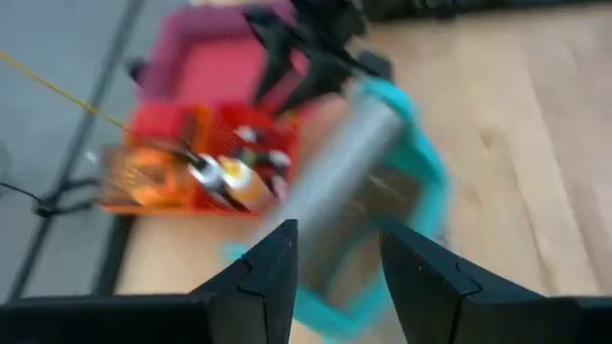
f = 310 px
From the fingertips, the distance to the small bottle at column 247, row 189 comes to 0.220 meters.
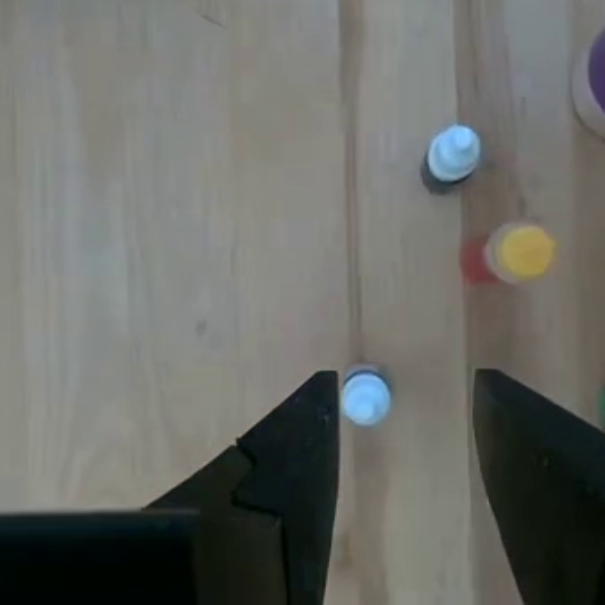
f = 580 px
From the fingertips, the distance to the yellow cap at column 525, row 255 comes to 0.082 meters.
